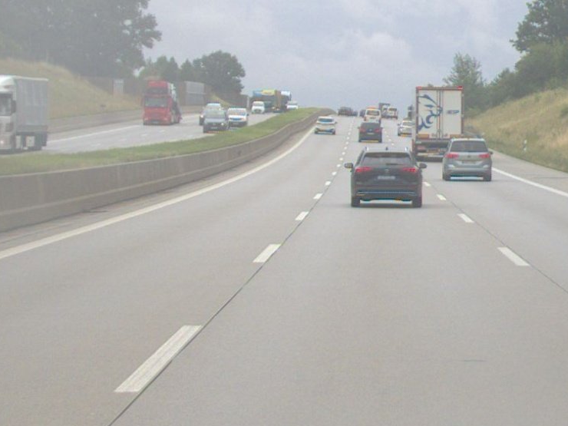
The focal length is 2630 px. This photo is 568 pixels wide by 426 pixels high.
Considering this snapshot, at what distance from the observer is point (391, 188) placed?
60887 mm

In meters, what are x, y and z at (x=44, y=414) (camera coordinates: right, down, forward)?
(-1.36, 1.13, 15.07)

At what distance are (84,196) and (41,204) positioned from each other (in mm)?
6435

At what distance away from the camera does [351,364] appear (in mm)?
18477

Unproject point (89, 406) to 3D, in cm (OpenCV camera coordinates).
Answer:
(-114, 113, 1556)

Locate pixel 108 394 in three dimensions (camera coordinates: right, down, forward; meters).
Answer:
(-1.07, 1.11, 16.22)

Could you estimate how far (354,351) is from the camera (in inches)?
771

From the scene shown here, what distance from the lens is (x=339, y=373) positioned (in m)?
18.0

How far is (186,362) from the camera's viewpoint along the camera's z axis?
1848cm

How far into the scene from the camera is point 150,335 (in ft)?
69.5

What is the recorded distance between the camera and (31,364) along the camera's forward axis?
18408mm

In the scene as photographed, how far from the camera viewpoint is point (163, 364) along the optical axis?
18410 mm

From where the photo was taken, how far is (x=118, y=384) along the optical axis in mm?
16932
